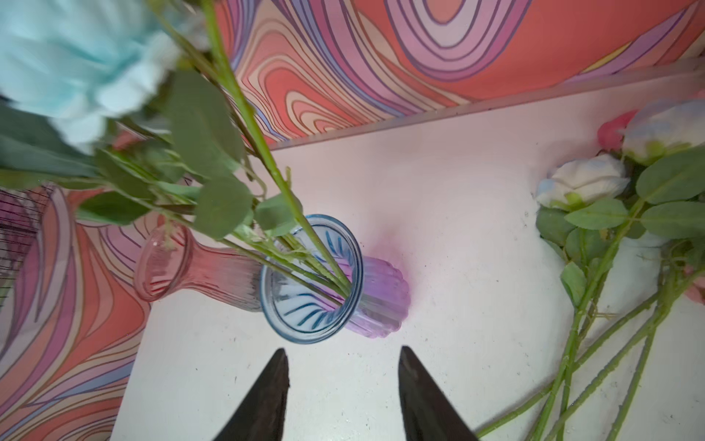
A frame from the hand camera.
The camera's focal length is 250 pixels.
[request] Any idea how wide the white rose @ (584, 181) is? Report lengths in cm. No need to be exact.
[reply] 5cm
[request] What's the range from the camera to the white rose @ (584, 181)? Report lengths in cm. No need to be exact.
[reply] 28cm
